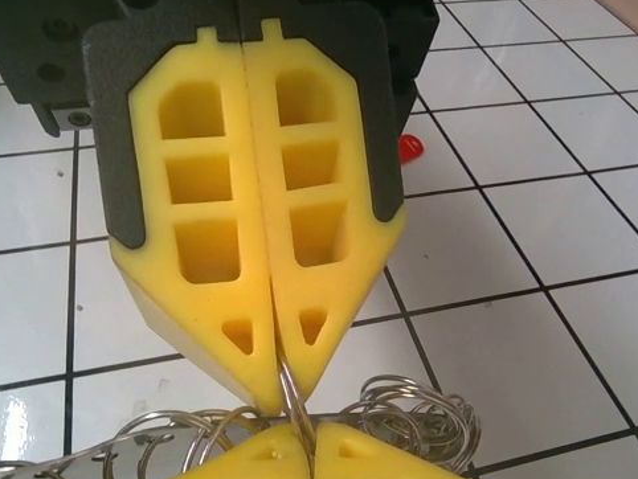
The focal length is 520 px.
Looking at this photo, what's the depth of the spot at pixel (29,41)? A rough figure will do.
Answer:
4 in, roughly.
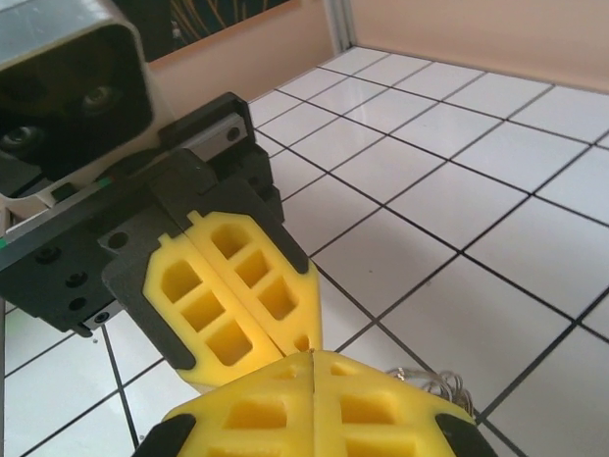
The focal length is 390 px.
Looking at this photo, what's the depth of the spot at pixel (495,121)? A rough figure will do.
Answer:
18 in, roughly.
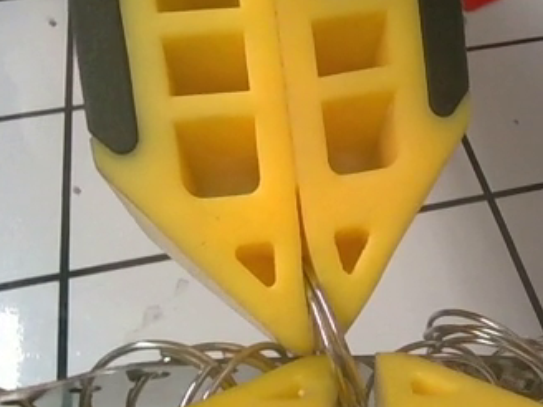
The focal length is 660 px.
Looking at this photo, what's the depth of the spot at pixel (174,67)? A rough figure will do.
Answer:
3 in, roughly.
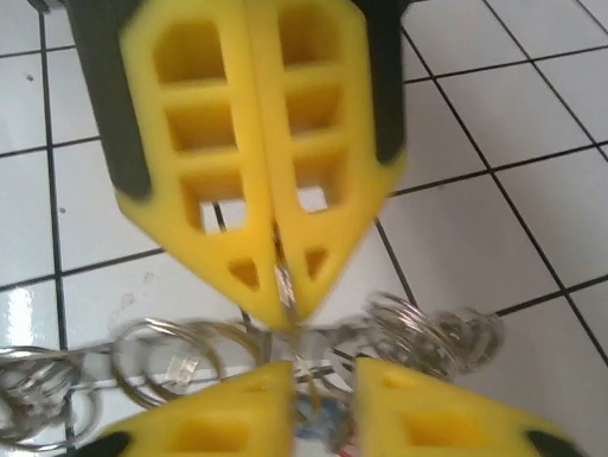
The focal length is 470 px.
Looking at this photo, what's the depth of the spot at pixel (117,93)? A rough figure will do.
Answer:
3 in, roughly.
